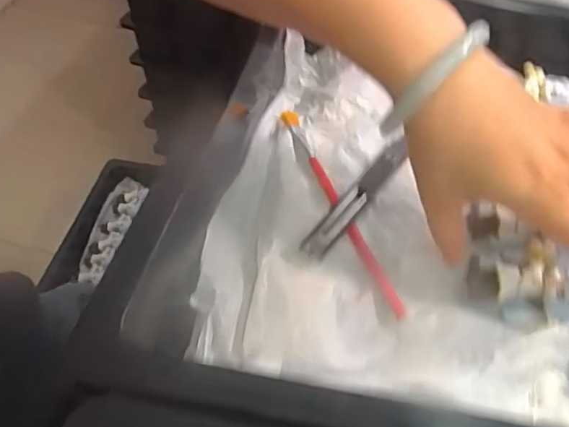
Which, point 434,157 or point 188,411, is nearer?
point 188,411

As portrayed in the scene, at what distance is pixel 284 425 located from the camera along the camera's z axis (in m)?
0.189

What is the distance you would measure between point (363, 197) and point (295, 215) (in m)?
0.042

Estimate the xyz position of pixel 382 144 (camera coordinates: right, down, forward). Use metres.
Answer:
(0.065, -0.045, 0.347)

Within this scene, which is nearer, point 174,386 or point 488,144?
point 174,386

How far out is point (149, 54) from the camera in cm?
107.6

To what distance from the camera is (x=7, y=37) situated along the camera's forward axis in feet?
5.682

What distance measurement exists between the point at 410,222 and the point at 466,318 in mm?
67

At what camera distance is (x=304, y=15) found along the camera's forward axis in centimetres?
27.0

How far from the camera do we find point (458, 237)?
26.7 cm

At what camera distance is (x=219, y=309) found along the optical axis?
0.280 meters

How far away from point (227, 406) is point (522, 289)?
0.162m

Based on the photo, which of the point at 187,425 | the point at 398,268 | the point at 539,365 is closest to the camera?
the point at 187,425

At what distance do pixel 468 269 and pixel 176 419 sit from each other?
16.9 centimetres

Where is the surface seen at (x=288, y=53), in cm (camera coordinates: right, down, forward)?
(0.4, -11.5, 38.8)

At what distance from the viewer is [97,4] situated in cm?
172.8

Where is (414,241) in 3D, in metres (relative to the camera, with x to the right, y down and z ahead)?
(0.075, 0.016, 0.305)

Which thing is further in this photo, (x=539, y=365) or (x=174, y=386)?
(x=539, y=365)

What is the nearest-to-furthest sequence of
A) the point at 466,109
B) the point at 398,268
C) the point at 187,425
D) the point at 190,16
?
1. the point at 187,425
2. the point at 466,109
3. the point at 398,268
4. the point at 190,16

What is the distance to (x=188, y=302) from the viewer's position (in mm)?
286

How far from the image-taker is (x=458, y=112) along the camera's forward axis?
22.7cm

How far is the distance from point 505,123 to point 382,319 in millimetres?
116

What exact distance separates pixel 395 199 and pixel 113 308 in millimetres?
176
